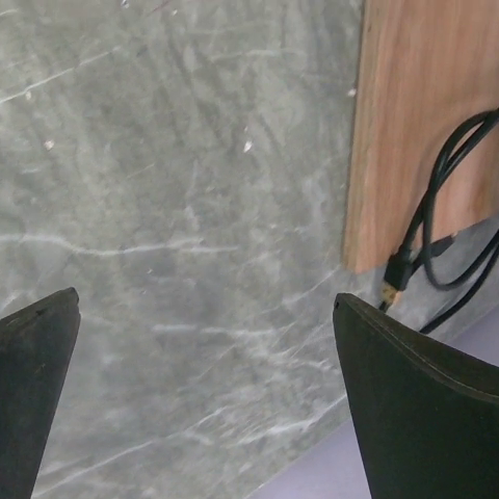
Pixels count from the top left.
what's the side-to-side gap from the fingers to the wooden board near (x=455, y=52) Should be 130 mm to the right.
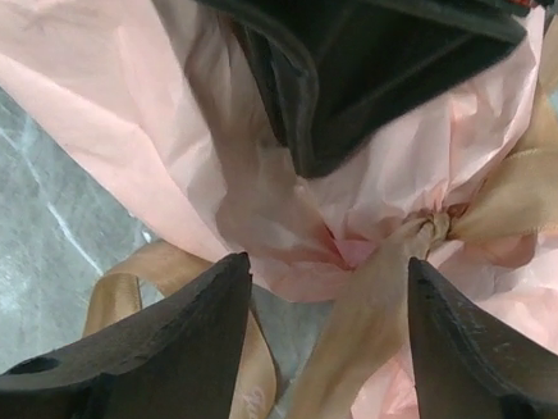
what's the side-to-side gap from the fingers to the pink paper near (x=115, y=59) Should be 58 mm to the left.
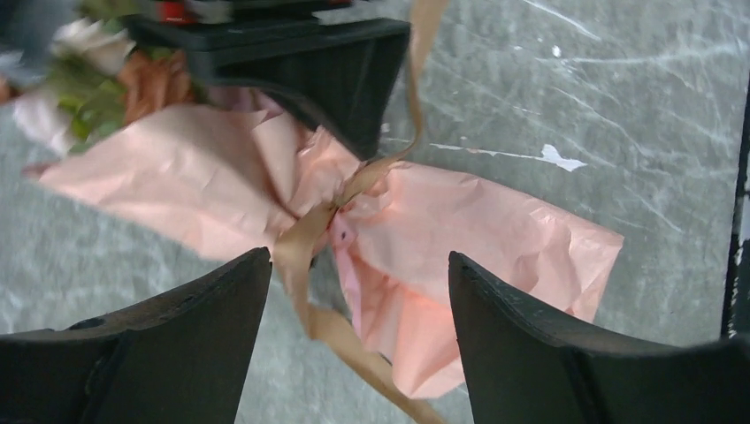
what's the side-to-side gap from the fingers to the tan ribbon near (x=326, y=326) Should be 31 mm to the left.
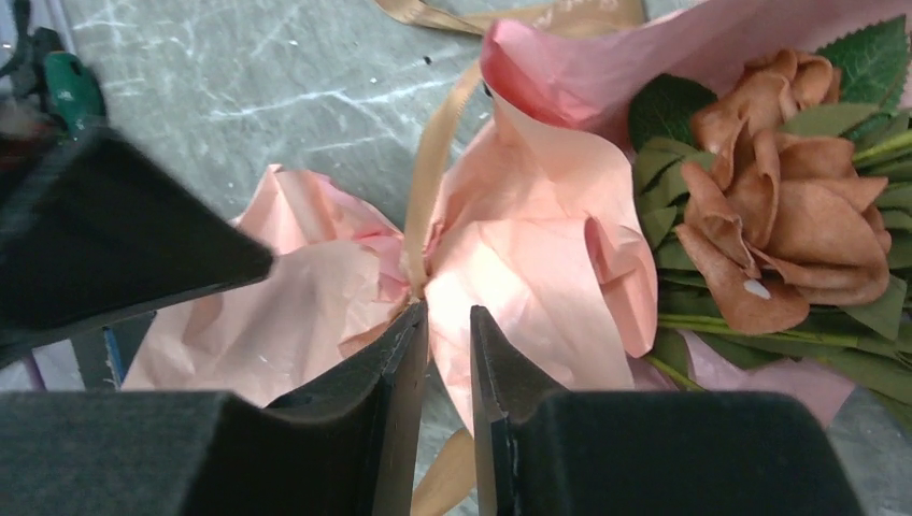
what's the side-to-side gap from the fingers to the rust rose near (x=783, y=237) Should be 102 mm to the right.
